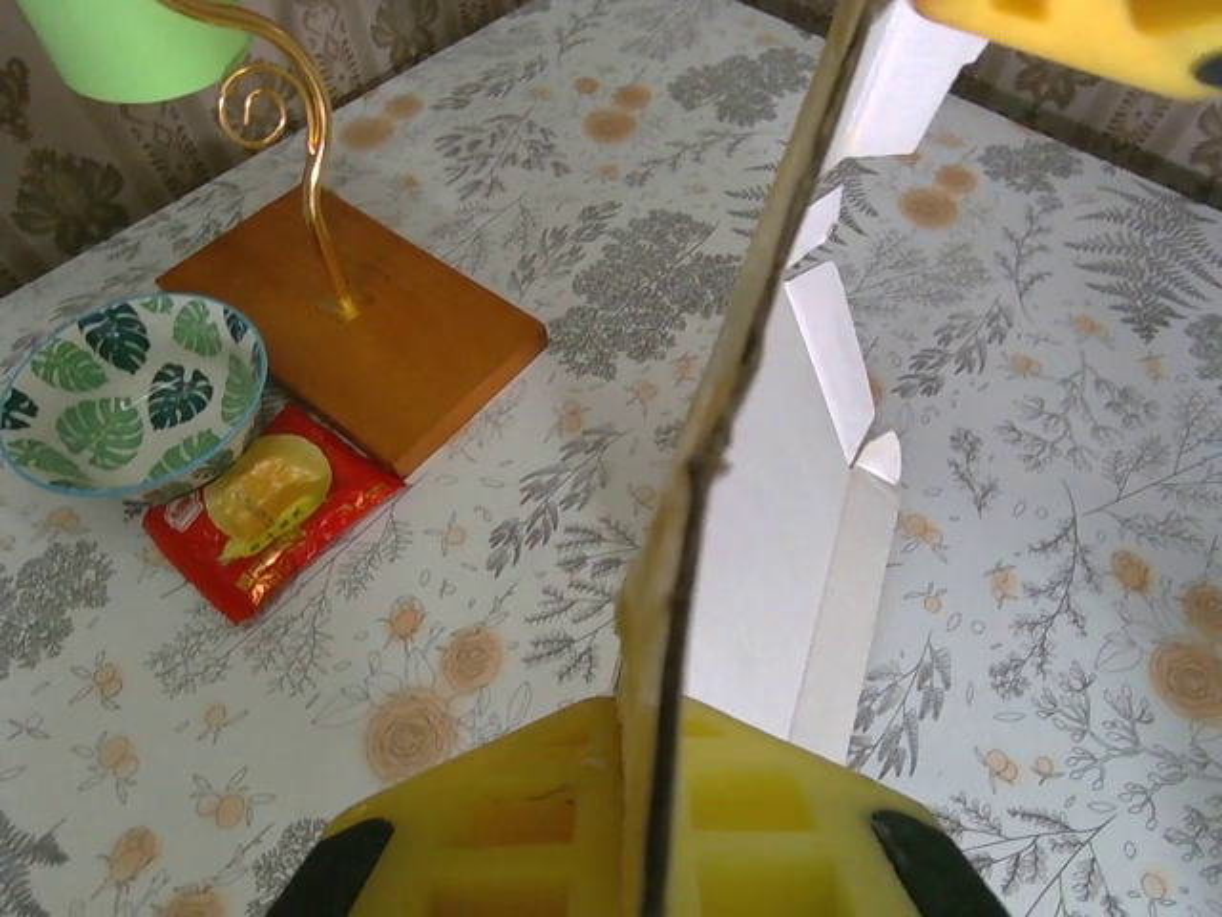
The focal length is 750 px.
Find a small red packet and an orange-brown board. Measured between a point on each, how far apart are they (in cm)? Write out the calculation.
Small red packet: pixel (270, 505), depth ≈ 37.0 cm
Orange-brown board: pixel (365, 316), depth ≈ 43.2 cm
Difference across the image ≈ 11.0 cm
Depth difference = 43.2 - 37.0 = 6.2 cm
Total distance = √(difference across the image² + depth difference²) = √(11.0² + 6.2²) = 12.6 cm
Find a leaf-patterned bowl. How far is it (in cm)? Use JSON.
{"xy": [125, 392], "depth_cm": 39.9}
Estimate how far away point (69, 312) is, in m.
0.454
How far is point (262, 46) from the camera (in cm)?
51.3
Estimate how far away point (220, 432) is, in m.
0.397
